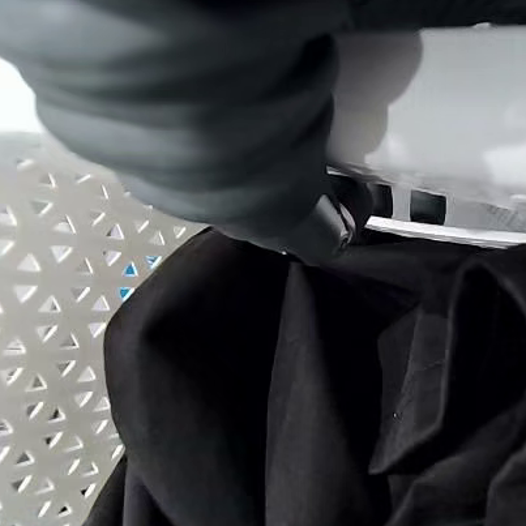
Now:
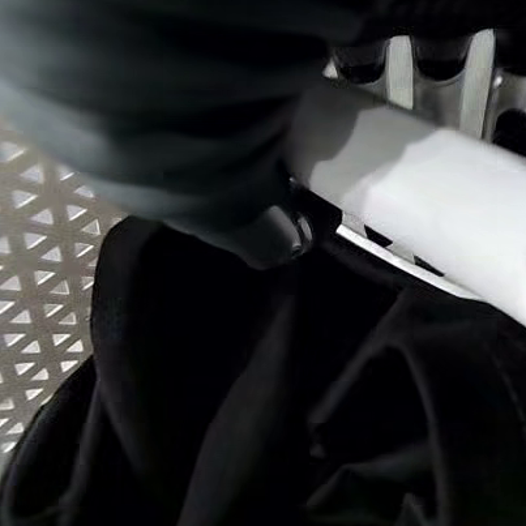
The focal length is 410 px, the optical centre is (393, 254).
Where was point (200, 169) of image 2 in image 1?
on the gripper
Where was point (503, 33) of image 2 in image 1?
on the gripper
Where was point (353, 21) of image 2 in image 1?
on the gripper
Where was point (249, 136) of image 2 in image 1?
on the gripper
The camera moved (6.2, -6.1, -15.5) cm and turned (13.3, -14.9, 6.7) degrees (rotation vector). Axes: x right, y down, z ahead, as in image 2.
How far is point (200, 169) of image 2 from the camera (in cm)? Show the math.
In image 1: it moves with the camera, so can't triangulate
Depth by eye: about 6.6 cm
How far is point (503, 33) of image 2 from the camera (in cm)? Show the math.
In image 1: it moves with the camera, so can't triangulate
Depth by eye: about 8.7 cm
